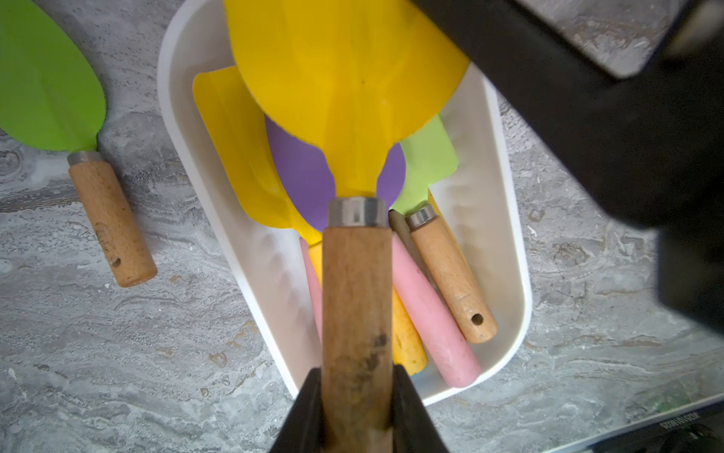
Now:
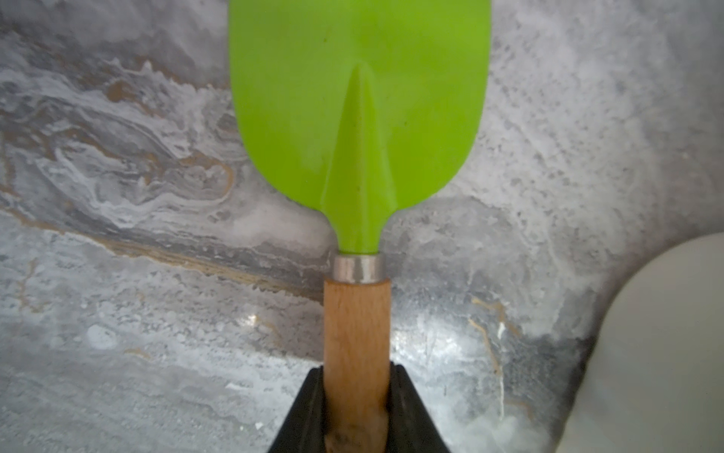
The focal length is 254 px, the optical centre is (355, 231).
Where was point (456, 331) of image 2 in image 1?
[174, 186]
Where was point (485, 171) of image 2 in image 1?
[130, 97]
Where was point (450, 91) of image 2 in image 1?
[71, 70]
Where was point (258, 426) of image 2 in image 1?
[107, 286]
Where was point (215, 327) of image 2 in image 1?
[53, 237]
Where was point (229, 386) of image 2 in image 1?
[78, 267]
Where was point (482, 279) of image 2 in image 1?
[167, 152]
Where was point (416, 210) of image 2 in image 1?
[110, 132]
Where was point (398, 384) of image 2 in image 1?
on the gripper
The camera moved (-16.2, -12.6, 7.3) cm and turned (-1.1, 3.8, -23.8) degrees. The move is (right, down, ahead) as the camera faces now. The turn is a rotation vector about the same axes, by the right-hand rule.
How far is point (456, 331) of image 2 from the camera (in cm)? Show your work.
In image 1: (174, 186)
Lens distortion: small
Corrected for the turn = (174, 186) rotated by (1.1, -3.8, 23.8) degrees = (184, 102)
Disparity in x = 184 - 456 = -272 px
Pixels from centre = 184 - 355 = -171 px
Depth = (focal length * move right - pixels from centre * move ahead) / disparity = (254 * (-16.2) - (-171) * 7.3) / (-272) = (-4114.8 - (-1248.3)) / (-272) = -2866.5 / (-272) = 10.5 cm
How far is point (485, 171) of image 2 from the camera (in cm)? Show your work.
In image 1: (130, 97)
Lens distortion: small, but non-square pixels can throw off triangulation
Depth ≈ 8.8 cm
